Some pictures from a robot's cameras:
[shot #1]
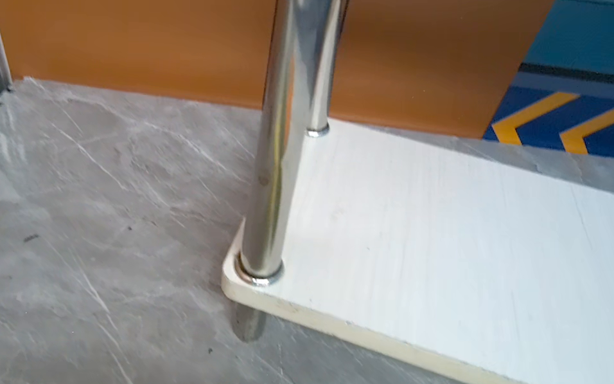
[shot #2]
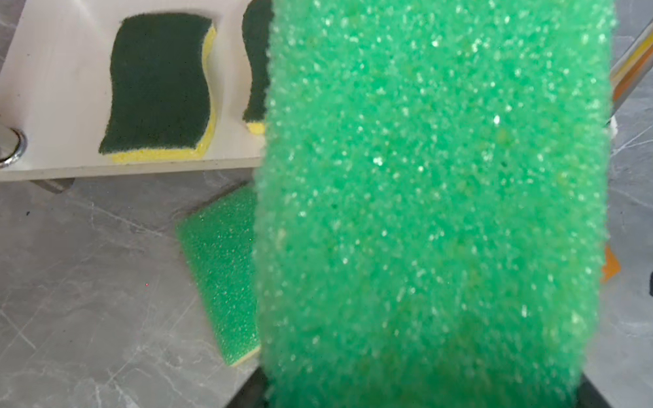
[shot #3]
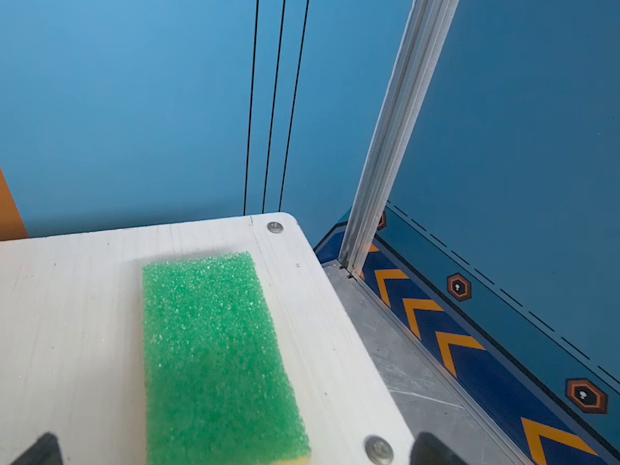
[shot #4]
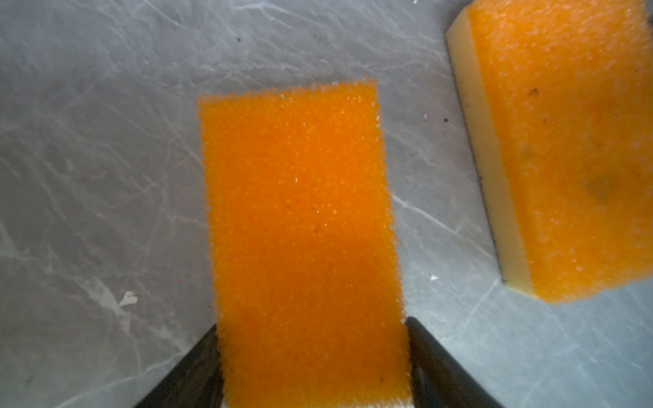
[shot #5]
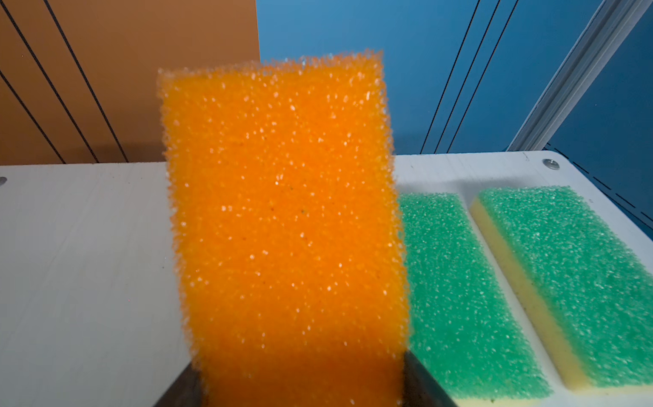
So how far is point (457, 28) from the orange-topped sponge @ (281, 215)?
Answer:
approx 489 mm
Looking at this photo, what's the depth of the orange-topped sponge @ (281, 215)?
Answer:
The orange-topped sponge @ (281, 215) sits about 82 mm away.
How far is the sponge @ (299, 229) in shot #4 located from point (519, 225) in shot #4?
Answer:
Just about 86 mm.
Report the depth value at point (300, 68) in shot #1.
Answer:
Its depth is about 181 mm.
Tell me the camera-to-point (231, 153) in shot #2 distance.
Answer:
Around 359 mm.
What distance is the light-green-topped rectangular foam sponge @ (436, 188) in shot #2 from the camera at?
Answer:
Maybe 81 mm.
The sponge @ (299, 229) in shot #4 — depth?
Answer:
It's roughly 81 mm from the lens.
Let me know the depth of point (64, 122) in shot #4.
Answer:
Its depth is about 98 mm.
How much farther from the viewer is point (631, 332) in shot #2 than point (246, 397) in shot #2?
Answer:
258 mm, approximately.
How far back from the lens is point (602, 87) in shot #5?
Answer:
About 559 mm from the camera.
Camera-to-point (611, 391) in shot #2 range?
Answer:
The camera is 335 mm from point (611, 391) in shot #2.
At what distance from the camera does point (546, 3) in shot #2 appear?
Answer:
Its depth is about 71 mm.
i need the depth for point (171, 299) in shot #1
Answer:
I'd estimate 306 mm.
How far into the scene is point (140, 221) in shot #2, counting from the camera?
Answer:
Somewhere near 423 mm.
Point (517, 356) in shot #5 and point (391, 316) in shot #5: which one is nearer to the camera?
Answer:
Point (391, 316) in shot #5, I think.
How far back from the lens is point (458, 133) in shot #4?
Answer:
The camera is 110 mm from point (458, 133) in shot #4.
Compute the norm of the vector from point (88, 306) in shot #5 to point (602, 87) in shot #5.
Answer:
My estimate is 794 mm.
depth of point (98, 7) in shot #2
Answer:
Depth: 412 mm.
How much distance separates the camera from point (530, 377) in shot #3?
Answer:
588 mm from the camera.
